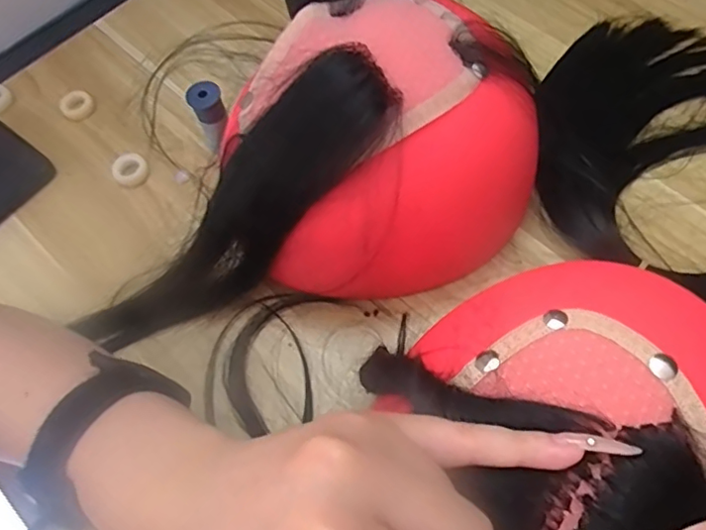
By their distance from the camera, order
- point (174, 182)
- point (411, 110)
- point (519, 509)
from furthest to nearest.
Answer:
1. point (174, 182)
2. point (411, 110)
3. point (519, 509)

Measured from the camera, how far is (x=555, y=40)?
0.430 meters

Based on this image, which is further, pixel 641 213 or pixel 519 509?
pixel 641 213

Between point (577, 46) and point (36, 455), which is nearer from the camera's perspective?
point (36, 455)

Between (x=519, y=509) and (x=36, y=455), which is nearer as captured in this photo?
(x=519, y=509)

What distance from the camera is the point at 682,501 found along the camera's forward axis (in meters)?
0.183

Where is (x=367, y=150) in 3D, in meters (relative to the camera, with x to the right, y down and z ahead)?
(0.007, -0.054, 0.268)

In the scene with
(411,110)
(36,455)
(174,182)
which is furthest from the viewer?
(174,182)

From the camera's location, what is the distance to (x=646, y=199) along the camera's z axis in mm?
368

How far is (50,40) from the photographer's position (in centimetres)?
47.8

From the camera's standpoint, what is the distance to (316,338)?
0.348 metres

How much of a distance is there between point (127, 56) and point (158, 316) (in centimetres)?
23.2

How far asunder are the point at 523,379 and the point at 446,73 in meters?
0.151

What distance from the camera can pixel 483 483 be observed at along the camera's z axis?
20.2 centimetres

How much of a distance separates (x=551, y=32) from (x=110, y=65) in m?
0.343

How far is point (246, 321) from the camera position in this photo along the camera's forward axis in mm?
356

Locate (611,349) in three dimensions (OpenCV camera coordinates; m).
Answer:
(0.096, 0.031, 0.209)

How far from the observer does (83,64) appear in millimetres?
458

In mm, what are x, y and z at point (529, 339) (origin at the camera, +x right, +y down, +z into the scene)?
(69, 29, 221)

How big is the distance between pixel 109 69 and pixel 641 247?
408mm

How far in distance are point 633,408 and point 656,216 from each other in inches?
8.25

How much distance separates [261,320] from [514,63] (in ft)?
0.677

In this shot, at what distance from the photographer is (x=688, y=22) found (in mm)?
431
